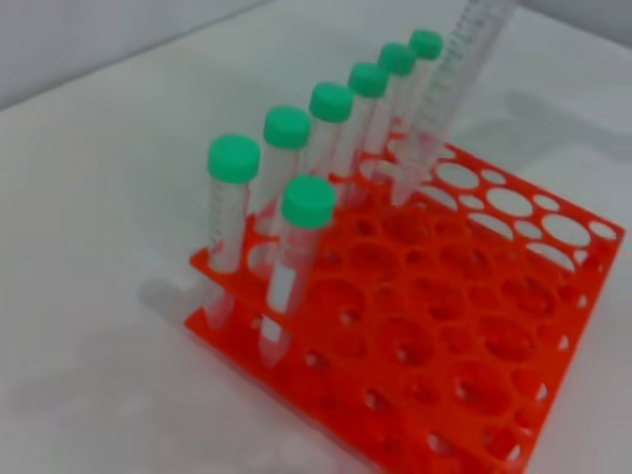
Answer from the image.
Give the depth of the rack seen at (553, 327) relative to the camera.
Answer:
about 28.9 cm
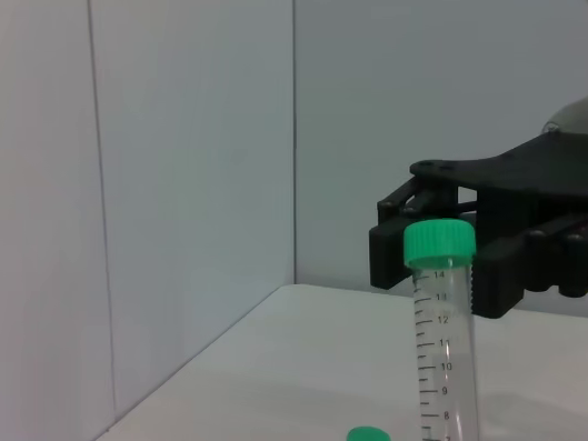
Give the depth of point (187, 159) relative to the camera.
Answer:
about 59.7 cm
